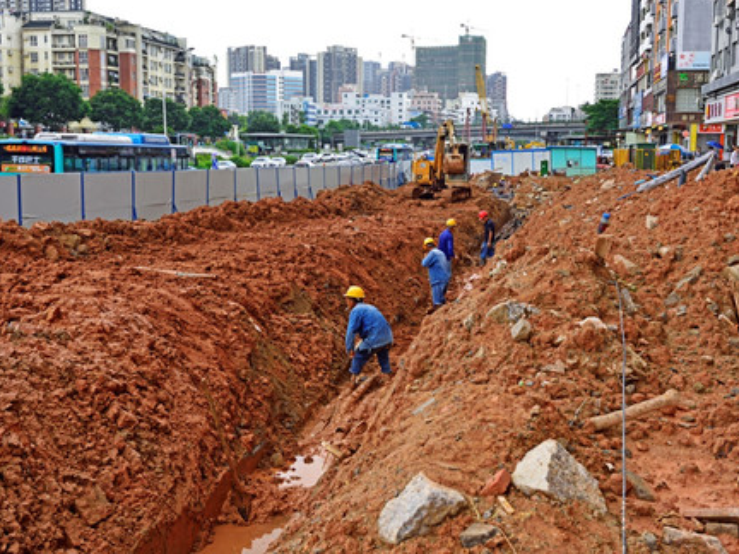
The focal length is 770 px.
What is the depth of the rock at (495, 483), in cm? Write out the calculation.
Endpoints: (482, 495), (507, 470)
Actual span ~ 25.8 cm
Span in the image = sqrt((507 - 482)**2 + (495 - 470)**2) = 35 px
Depth = focal length * actual span / span in the image = 770 * 25.8 / 35 = 567.6 cm
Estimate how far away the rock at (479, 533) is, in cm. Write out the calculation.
Endpoints: (459, 539), (498, 529)
Actual span ~ 27.0 cm
Span in the image = sqrt((498 - 459)**2 + (539 - 529)**2) = 40 px
Depth = focal length * actual span / span in the image = 770 * 27.0 / 40 = 519.8 cm
